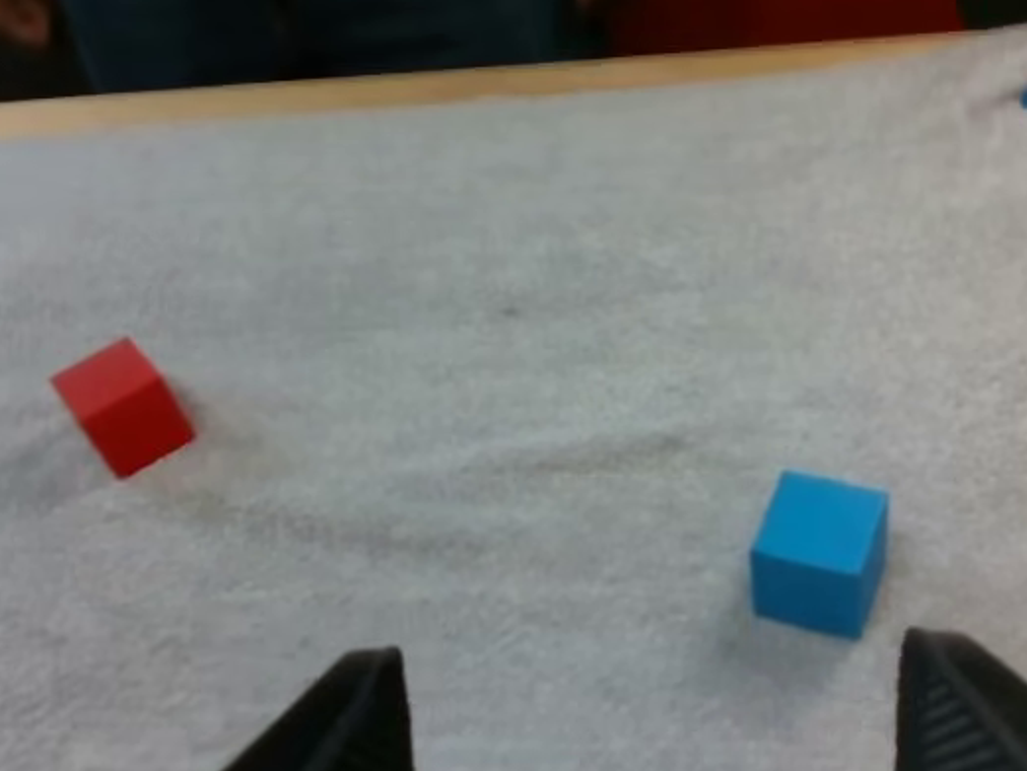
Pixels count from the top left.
From the image, the width of the blue cube at (817, 549) is estimated at 5 cm.
From the look of it, the red cube at (121, 403) is 53 cm from the camera.
To grasp the red cube at (121, 403), the gripper must open about 4 cm.
